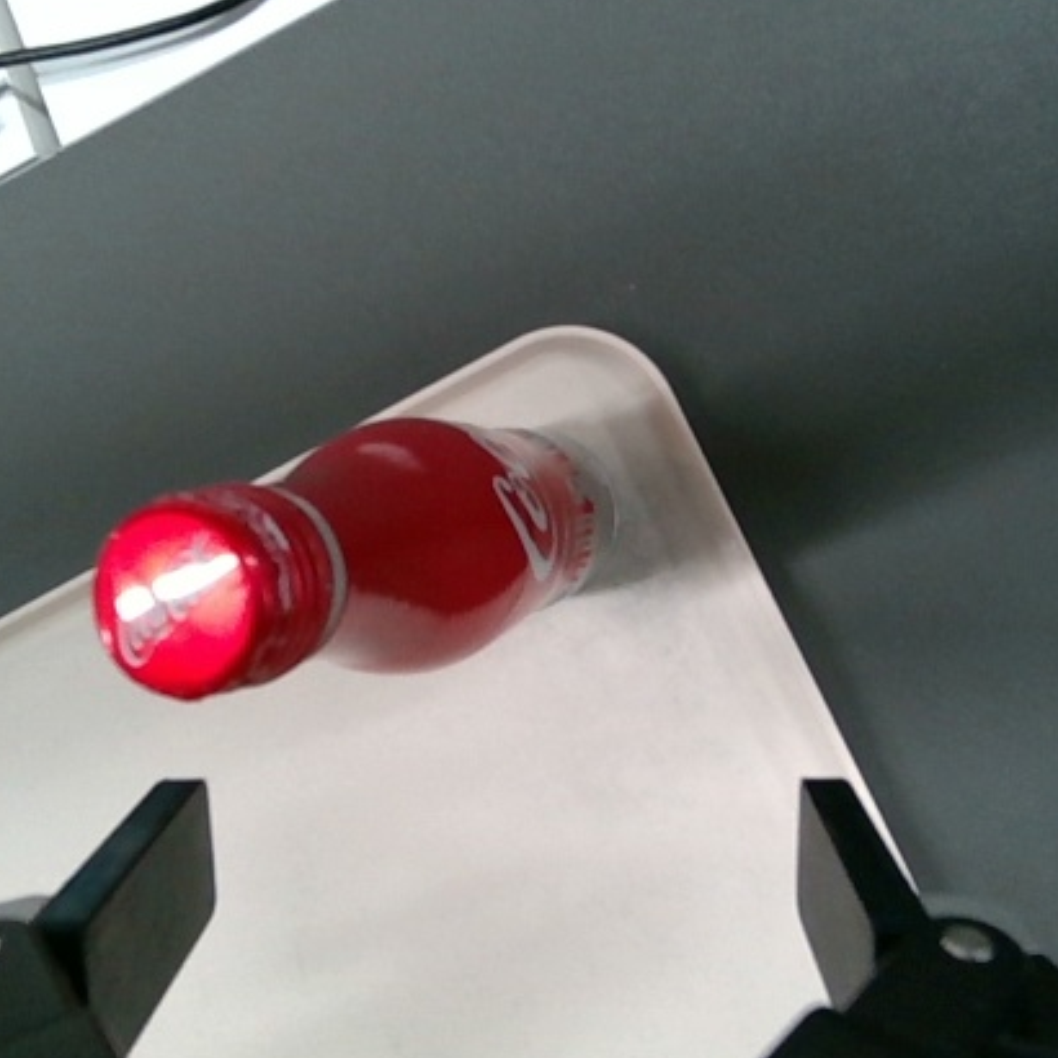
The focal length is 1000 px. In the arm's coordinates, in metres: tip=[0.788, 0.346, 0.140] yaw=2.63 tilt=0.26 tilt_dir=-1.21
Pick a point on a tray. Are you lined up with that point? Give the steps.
Tray: at (571, 922)
Where the gripper would land: (625, 650)
Offset right in the image ≈ -0.018 m
Offset up in the image ≈ -0.084 m
Image right, in the arm's axes = (cos(yaw), sin(yaw)) = (cos(2.63), sin(2.63)) = (-0.872, 0.490)
Image up, in the arm's axes = (-sin(yaw), cos(yaw)) = (-0.490, -0.872)
Move = offset right * image right + offset up * image up = -0.018 * (-0.872, 0.490) + (-0.084) * (-0.490, -0.872) = (0.057, 0.064) m
Target = tip + move = (0.788, 0.346) + (0.057, 0.064) = (0.845, 0.410) m
Distance to move = sqrt(0.057^2 + 0.064^2) = 0.086 m
Lined up (within 0.02 m)? 0.086 >= 0.02, so no
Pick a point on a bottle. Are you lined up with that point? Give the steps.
Bottle: at (416, 556)
Where the gripper would land: (625, 650)
Offset right in the image ≈ -0.015 m
Offset up in the image ≈ 0.037 m
Image right, in the arm's axes = (cos(yaw), sin(yaw)) = (cos(2.63), sin(2.63)) = (-0.872, 0.490)
Image up, in the arm's axes = (-sin(yaw), cos(yaw)) = (-0.490, -0.872)
Move = offset right * image right + offset up * image up = -0.015 * (-0.872, 0.490) + 0.037 * (-0.490, -0.872) = (-0.005, -0.040) m
Target = tip + move = (0.788, 0.346) + (-0.005, -0.040) = (0.783, 0.306) m
Distance to move = sqrt((-0.005)^2 + (-0.040)^2) = 0.040 m
Lined up (within 0.02 m)? 0.040 >= 0.02, so no
